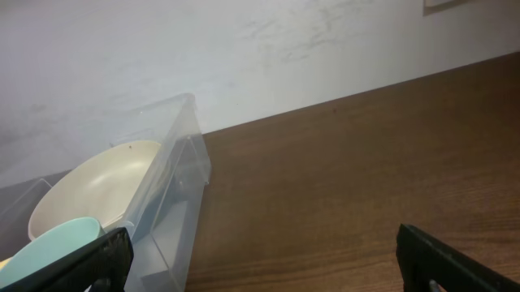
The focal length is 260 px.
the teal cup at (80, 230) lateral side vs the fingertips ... left
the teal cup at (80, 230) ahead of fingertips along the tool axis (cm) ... 9.7
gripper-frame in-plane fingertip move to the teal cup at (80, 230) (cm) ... 15.0 left; 8.6 down
